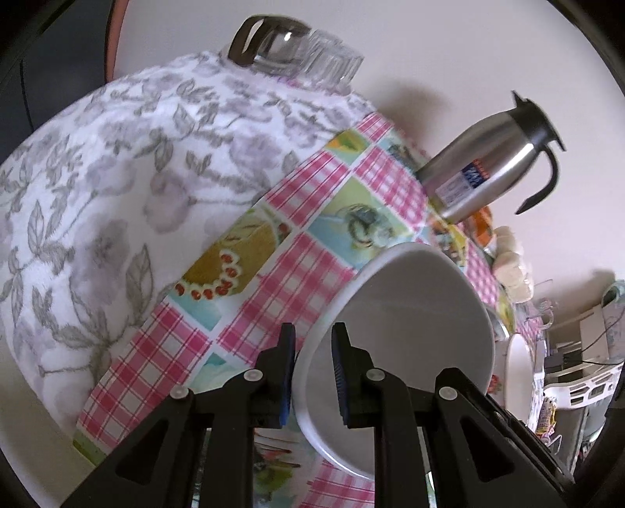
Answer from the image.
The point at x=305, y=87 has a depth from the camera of 12.6 inches.
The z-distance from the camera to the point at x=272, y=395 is 2.7 inches.
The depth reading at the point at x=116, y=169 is 6.1 inches.
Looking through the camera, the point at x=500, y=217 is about 18.5 inches away.
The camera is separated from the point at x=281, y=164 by 9.4 inches.
